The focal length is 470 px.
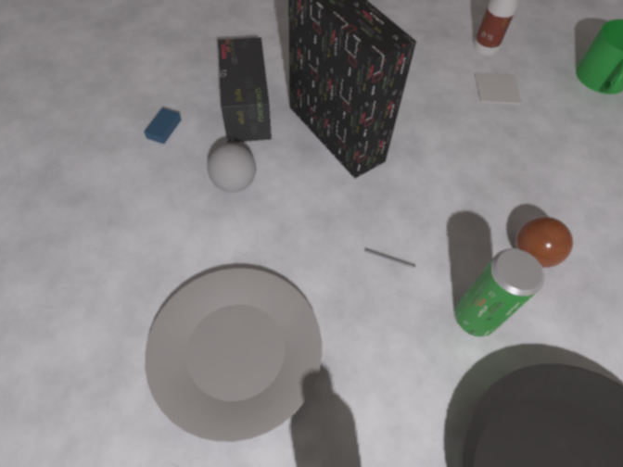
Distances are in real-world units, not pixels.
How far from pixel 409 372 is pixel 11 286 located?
1.635 ft

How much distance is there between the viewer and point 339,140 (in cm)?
66.7

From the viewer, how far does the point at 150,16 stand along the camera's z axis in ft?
2.845

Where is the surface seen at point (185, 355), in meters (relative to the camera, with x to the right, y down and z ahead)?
(-0.145, 0.141, 0.544)

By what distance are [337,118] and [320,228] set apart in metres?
0.152

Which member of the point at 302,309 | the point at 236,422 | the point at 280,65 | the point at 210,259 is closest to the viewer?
the point at 236,422

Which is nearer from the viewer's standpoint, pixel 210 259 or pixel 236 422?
pixel 236 422

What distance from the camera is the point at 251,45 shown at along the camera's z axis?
0.720 meters

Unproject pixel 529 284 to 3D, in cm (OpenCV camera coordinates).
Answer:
(21.4, 5.0, 46.0)

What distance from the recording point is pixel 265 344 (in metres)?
0.554

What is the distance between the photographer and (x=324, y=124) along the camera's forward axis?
68.2cm

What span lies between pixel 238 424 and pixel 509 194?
1.591 feet

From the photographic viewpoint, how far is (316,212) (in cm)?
65.6

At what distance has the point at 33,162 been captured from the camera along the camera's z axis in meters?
0.686

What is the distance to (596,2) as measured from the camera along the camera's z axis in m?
0.932

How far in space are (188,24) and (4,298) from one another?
1.844 feet

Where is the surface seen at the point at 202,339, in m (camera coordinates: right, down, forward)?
(-0.128, 0.125, 0.555)

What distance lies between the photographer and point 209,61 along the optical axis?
0.809 m

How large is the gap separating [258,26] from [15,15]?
44.2cm

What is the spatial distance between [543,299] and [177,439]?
470 millimetres

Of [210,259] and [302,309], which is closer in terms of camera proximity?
[302,309]

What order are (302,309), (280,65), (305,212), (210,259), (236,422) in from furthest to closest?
(280,65)
(305,212)
(210,259)
(302,309)
(236,422)
